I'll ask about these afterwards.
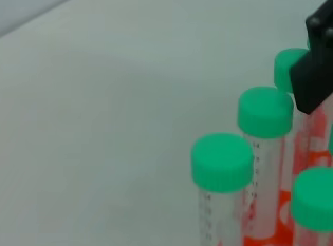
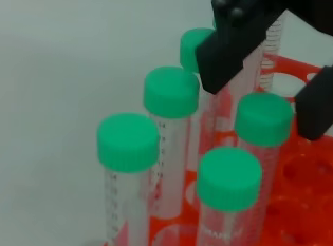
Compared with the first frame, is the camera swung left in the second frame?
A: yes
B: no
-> B
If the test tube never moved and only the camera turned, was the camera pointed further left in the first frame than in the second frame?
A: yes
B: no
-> A
